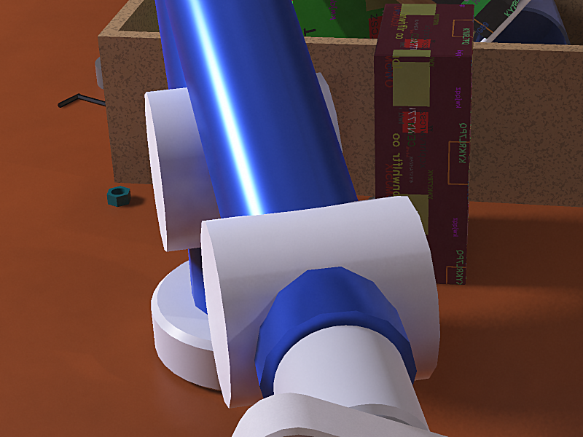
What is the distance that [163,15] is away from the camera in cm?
78.0

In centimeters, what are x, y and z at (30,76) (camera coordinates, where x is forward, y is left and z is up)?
(122.5, 24.0, 13.1)

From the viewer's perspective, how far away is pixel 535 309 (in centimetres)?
84.6

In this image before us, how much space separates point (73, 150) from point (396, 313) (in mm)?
528

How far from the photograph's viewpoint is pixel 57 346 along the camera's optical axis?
2.726 feet

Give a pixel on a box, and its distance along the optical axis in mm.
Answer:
[427,122], 822 mm

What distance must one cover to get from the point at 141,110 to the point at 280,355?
0.44m

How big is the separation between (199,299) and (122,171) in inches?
10.03

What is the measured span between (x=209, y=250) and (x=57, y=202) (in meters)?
0.39

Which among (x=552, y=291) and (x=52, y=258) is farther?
(x=52, y=258)

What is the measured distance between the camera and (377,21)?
111.2cm

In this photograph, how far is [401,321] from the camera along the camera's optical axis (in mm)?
622

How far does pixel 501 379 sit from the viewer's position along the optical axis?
2.563ft

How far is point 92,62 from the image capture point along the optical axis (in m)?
1.25

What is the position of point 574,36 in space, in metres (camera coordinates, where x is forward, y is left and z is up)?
(1.201, -0.256, 0.165)

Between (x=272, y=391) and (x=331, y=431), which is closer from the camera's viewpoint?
(x=331, y=431)

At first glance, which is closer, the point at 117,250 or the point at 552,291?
the point at 552,291

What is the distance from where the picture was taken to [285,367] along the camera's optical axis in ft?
1.90
